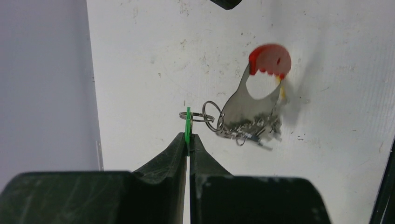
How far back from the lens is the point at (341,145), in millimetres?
about 297 millimetres
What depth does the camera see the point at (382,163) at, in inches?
about 10.8 inches
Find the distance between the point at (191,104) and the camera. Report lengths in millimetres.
about 438 millimetres
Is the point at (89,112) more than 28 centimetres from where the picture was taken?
yes
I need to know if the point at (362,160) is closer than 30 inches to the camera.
yes
